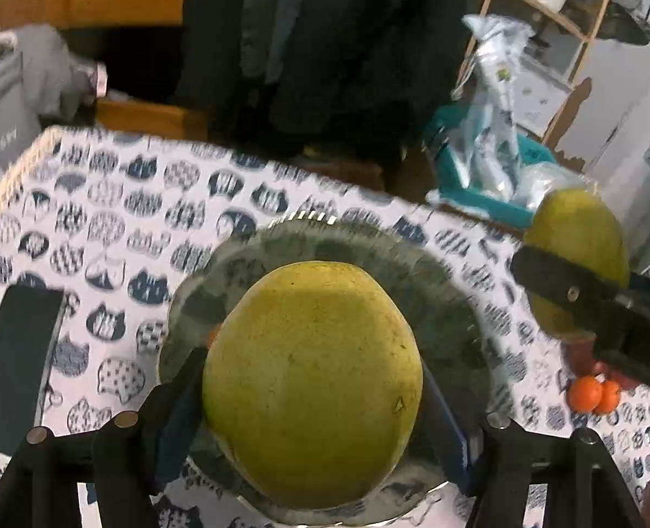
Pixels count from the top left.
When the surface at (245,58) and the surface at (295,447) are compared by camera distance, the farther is the surface at (245,58).
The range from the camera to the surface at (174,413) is 7.3 centimeters.
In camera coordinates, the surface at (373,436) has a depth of 7.6 centimeters.
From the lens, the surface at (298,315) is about 8.9 centimeters away.
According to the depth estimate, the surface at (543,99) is 59.9 centimeters from the camera.
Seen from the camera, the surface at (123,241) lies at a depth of 28.4 centimeters.
